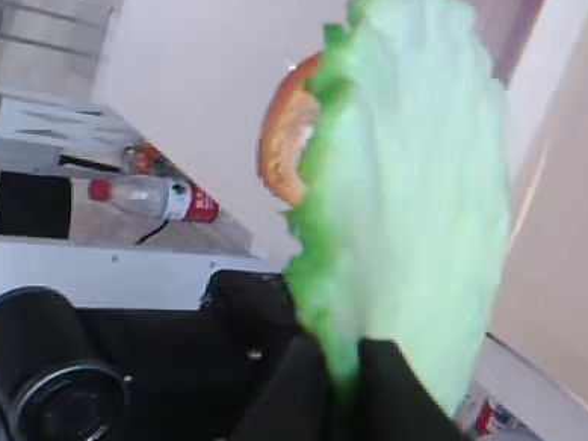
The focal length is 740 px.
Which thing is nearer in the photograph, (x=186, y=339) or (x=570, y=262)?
(x=570, y=262)

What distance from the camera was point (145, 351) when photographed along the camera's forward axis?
0.460 meters

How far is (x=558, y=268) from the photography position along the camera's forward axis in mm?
340

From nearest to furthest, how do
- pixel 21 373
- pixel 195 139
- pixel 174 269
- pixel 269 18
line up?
pixel 21 373 < pixel 269 18 < pixel 195 139 < pixel 174 269

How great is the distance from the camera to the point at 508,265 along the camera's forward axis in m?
0.361

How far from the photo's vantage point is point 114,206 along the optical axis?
1.105 meters

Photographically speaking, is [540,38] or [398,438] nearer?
[398,438]

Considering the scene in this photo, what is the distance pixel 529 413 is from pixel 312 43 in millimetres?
278

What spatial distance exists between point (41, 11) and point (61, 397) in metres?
3.124

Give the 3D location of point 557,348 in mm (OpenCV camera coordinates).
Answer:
(121, 59, 333)

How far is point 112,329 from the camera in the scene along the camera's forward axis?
1.507 feet

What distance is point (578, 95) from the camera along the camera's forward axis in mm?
338

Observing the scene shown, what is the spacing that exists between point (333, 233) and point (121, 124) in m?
1.239

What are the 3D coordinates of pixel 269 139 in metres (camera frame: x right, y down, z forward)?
(-0.011, -0.038, 0.354)

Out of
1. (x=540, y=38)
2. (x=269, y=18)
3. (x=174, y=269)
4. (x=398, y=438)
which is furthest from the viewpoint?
(x=174, y=269)

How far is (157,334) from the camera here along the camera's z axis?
0.474m

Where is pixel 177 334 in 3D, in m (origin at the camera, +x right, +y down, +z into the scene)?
(-0.075, 0.074, 0.481)

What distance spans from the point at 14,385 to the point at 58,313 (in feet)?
0.187

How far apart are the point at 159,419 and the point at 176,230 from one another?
0.754 m

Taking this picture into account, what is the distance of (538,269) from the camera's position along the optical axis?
1.143 feet

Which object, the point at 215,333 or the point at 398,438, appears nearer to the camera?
the point at 398,438

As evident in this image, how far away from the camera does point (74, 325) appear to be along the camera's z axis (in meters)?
0.450

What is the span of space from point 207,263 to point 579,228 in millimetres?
827
